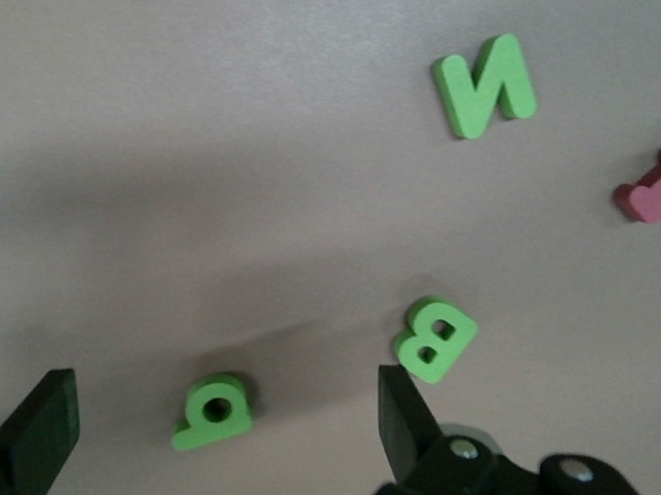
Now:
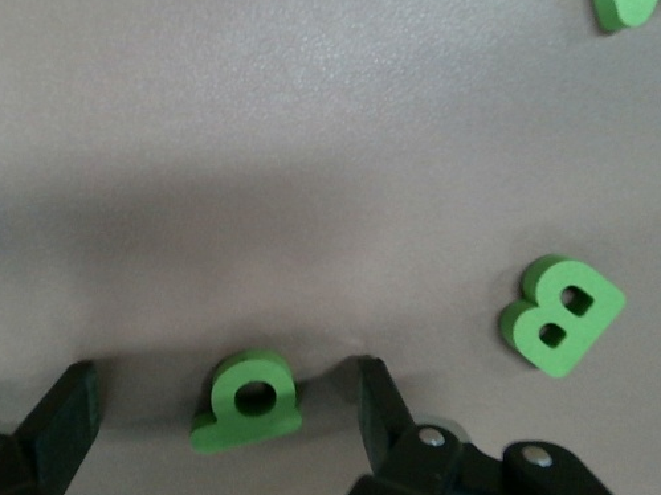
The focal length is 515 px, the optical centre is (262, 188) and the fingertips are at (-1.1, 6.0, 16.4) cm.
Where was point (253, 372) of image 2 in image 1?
[215, 392]
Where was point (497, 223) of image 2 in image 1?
[387, 275]
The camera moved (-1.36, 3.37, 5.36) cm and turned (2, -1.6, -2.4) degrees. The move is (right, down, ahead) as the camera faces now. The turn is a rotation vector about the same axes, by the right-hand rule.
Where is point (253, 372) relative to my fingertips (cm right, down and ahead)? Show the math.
In image 1: (215, 392)
Lens distortion: small
Corrected for the turn = (215, 392) rotated by (-2, 1.6, 2.4) degrees = (220, 411)
Shift in y = 411 - 372 = 39 px
Pixels from centre = 411 - 188 = 223 px
Depth = (focal length * move down - pixels from centre * move ahead) / shift = (515 * 3.37 - 223 * 5.36) / 39 = (1735.55 - 1195.28) / 39 = 540.27 / 39 = 13.9 cm
Right of the camera = (x - centre x) * depth / focal length = (253 - 262) * 13.9 / 515 = -0.2 cm
Down from the camera = (y - centre y) * depth / focal length = (372 - 188) * 13.9 / 515 = 5.0 cm
Offset = (right, down, depth) - fingertips = (-0.2, 5.0, 13.9) - (-1.1, 6.0, 16.4) = (0.9, -1.0, -2.5) cm
Would the fingertips close on that exact spot? maybe
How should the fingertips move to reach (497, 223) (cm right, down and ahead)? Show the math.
In image 1: (387, 275)
Lens distortion: small
Corrected for the turn = (387, 275) rotated by (-2, 1.6, 2.4) degrees = (399, 300)
Shift in x = 399 - 497 = -98 px
Pixels from centre = 399 - 262 = 137 px
Depth = (focal length * move right - pixels from centre * move ahead) / shift = (515 * (-1.36) - 137 * 5.36) / (-98) = (-700.4 - 734.32) / (-98) = -1434.72 / (-98) = 14.6 cm
Right of the camera = (x - centre x) * depth / focal length = (497 - 262) * 14.6 / 515 = 6.7 cm
Down from the camera = (y - centre y) * depth / focal length = (223 - 188) * 14.6 / 515 = 1.0 cm
Offset = (right, down, depth) - fingertips = (6.7, 1.0, 14.6) - (-1.1, 6.0, 16.4) = (7.8, -5.0, -1.8) cm
Would the fingertips close on that exact spot? no
